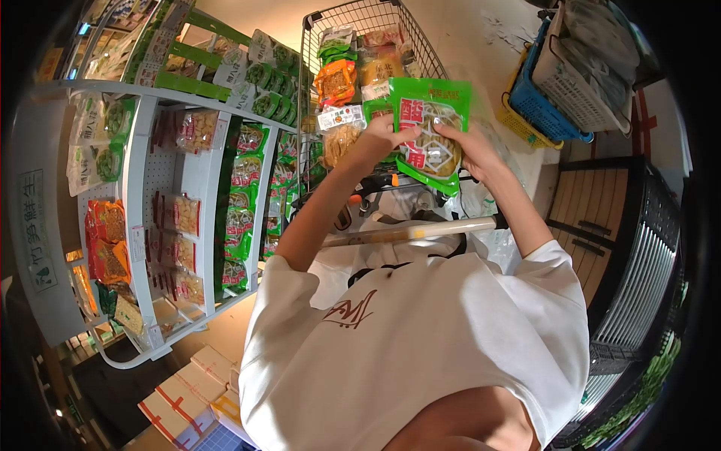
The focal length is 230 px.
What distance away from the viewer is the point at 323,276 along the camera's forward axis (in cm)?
163.8

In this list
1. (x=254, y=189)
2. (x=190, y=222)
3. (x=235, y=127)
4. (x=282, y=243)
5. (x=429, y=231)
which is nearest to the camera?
(x=282, y=243)

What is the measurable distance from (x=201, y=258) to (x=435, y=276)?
76.8 cm

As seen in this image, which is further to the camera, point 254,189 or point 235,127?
point 254,189

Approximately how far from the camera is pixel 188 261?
0.736m

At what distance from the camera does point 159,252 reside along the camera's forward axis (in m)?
0.675

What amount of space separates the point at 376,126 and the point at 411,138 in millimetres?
59

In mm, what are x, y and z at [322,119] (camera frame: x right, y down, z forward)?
(-71, -316, 604)

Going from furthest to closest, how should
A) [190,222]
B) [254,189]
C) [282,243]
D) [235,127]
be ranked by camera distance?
[254,189] > [235,127] > [190,222] > [282,243]

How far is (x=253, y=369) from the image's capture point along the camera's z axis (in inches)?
7.89

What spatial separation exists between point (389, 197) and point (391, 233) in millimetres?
975

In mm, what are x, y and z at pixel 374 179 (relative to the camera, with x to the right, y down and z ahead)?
(57, -107, 479)

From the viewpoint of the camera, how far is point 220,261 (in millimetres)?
921

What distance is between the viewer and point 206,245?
2.238 ft

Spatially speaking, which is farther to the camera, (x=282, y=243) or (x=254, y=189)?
(x=254, y=189)

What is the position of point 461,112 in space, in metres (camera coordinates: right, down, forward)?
(0.180, -0.187, 0.299)

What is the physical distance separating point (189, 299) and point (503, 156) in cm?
174.7

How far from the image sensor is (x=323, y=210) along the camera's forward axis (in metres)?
0.354

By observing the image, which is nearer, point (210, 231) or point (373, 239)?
point (373, 239)

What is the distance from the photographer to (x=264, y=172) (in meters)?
0.895

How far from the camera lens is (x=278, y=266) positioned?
326 millimetres

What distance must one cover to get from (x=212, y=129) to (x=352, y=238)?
565mm

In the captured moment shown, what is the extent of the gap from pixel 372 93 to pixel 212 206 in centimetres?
65.4
